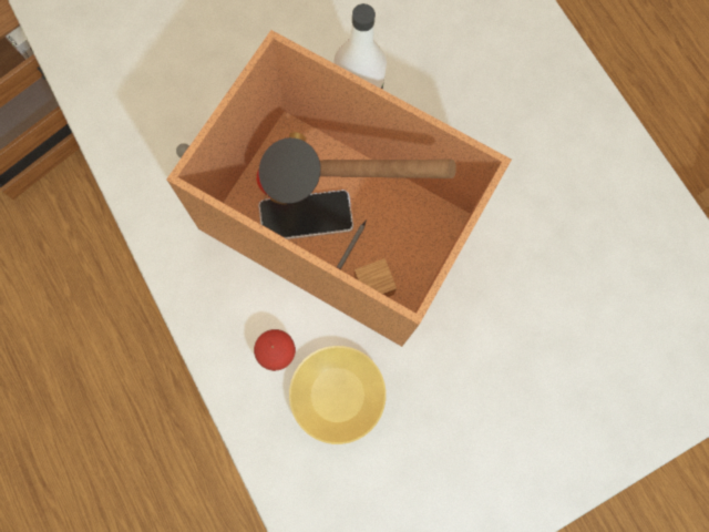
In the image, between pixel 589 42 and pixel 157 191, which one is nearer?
pixel 157 191

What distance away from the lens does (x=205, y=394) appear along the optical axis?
3.386ft

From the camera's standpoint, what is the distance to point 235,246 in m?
1.054

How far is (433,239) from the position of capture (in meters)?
1.101

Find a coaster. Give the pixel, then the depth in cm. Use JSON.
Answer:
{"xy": [289, 170], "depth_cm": 100.0}

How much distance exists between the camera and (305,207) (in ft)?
3.606

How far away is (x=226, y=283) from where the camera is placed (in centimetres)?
107.6

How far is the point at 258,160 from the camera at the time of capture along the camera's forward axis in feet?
3.693

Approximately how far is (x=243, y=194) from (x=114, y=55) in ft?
1.127

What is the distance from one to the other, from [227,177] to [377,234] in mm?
256

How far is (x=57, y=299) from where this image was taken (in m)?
1.927

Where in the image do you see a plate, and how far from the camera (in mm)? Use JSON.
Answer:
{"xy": [337, 395], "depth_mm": 1034}

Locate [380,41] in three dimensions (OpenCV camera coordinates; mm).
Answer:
(46, -397, 1191)

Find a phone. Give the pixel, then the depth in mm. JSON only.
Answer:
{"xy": [309, 215], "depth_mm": 1096}

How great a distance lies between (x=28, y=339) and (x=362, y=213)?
1.256m

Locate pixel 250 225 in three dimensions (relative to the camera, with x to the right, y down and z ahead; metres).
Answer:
(-0.134, -0.052, 0.871)

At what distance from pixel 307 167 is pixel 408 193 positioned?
20.5 centimetres

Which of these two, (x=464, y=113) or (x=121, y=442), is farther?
(x=121, y=442)

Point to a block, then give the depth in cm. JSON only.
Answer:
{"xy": [377, 277], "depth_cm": 103.1}

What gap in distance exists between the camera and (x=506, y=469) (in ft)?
3.343

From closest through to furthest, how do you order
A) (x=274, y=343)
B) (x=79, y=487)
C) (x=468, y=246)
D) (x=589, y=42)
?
(x=274, y=343)
(x=468, y=246)
(x=79, y=487)
(x=589, y=42)
